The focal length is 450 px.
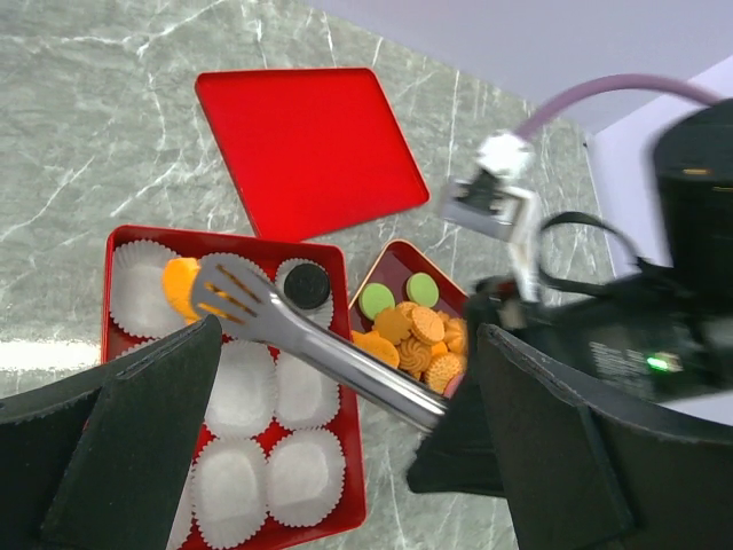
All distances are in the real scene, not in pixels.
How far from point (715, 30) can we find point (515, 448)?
877 millimetres

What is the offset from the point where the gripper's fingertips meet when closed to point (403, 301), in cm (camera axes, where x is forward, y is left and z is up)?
(37.9, -5.2, -1.0)

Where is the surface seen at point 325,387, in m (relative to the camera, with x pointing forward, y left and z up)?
(0.434, 0.038, -0.106)

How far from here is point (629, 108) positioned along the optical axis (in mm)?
852

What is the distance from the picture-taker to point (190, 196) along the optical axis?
0.431 m

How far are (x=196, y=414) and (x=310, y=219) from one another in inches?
14.95

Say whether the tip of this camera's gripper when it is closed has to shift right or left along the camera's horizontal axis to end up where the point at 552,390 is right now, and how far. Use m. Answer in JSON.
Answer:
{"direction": "right", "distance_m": 0.044}

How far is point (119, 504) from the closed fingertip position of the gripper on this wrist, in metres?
0.079

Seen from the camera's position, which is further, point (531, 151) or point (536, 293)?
point (531, 151)

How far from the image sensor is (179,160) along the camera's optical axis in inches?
17.11

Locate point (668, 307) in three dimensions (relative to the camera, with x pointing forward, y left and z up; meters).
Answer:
(0.188, -0.128, -0.013)

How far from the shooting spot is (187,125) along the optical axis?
44.9cm

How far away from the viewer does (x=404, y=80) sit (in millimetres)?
644

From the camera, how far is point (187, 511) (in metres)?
0.333

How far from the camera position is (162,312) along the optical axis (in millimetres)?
376

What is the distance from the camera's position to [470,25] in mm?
647

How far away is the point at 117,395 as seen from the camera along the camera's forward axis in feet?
0.292

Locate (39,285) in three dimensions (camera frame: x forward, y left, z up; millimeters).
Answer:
(347, 255, -6)

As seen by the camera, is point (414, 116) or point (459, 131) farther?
point (459, 131)

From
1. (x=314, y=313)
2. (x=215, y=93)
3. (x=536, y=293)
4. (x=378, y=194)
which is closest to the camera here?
(x=536, y=293)

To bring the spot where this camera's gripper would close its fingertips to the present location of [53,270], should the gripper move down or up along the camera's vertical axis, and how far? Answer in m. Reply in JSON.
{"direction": "up", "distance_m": 0.023}

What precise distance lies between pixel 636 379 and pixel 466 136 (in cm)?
56.0

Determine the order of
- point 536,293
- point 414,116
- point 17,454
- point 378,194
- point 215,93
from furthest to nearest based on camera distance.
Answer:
point 414,116
point 378,194
point 215,93
point 536,293
point 17,454

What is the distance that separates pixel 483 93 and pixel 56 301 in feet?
2.214

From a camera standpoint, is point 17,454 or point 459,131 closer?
point 17,454

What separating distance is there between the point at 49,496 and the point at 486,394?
0.109 m

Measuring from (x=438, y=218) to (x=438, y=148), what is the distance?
0.113m
